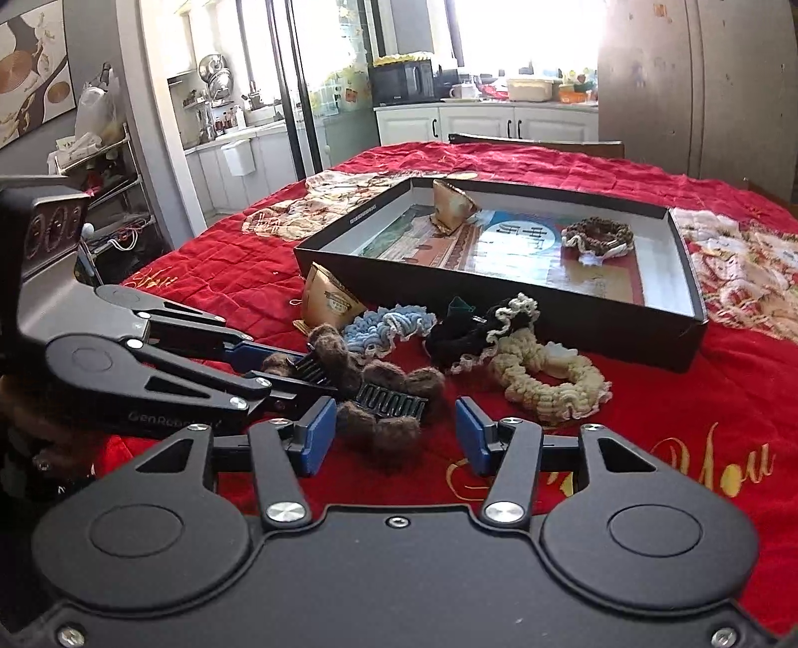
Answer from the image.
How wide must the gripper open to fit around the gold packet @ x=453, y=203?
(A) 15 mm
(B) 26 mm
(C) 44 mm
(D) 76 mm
C
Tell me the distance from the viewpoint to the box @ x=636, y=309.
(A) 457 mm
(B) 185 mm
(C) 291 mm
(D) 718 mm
B
